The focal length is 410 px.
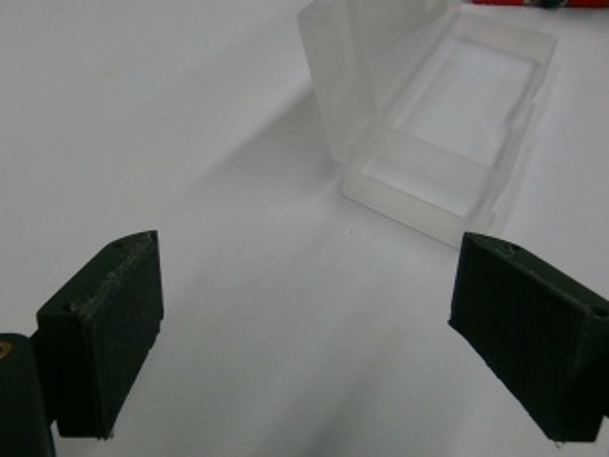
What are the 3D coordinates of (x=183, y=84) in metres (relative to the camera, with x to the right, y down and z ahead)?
(-0.081, -0.096, 0.269)

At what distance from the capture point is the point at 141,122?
0.796ft

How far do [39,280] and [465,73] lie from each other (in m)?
0.303

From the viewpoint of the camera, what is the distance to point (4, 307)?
0.537 feet

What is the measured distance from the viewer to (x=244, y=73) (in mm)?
284

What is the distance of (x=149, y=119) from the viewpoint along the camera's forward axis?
246 millimetres

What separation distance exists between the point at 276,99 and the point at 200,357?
174 mm

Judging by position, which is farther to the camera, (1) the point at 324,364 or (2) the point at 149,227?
(2) the point at 149,227

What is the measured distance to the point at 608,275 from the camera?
20.7 centimetres

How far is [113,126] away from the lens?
0.238 metres

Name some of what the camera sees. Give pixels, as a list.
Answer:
- clear case [442,124]

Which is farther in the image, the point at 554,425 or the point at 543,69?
the point at 543,69

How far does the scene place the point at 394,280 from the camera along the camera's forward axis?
19.3 centimetres

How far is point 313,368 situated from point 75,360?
0.113 m

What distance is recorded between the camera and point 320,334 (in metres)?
0.173

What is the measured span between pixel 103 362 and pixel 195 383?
3.75 inches

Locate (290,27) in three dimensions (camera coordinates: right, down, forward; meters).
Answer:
(-0.012, -0.161, 0.330)
